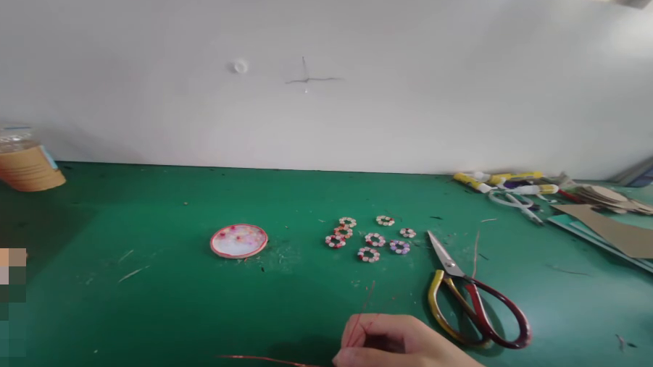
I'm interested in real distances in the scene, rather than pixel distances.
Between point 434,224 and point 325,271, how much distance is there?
24.7 cm

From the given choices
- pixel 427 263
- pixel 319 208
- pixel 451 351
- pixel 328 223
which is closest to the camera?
pixel 451 351

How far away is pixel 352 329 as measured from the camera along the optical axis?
0.161 meters

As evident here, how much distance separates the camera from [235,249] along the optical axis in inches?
10.99

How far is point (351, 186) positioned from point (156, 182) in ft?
1.308

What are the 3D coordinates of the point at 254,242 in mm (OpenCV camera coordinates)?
(-102, 111, 297)

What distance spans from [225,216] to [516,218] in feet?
1.859

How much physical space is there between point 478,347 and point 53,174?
693mm

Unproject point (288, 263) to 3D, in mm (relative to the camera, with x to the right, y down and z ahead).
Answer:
(-50, 140, 277)

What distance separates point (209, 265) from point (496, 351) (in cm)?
33.5

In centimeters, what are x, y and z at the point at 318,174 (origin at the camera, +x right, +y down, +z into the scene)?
(-2.2, -2.5, 54.3)

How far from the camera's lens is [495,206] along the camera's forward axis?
514 millimetres

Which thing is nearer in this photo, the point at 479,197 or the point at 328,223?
the point at 328,223

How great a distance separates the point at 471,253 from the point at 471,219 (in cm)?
12.0

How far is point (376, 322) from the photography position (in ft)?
0.531

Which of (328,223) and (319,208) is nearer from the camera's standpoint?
(328,223)

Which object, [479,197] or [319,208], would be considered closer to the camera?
[319,208]

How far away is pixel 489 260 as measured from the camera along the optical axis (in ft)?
1.152

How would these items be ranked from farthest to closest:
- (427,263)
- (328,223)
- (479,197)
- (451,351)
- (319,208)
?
(479,197) > (319,208) > (328,223) > (427,263) > (451,351)

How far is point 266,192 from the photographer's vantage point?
435 mm

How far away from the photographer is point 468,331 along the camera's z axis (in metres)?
0.223

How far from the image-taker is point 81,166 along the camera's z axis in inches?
17.54

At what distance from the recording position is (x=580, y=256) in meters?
0.393
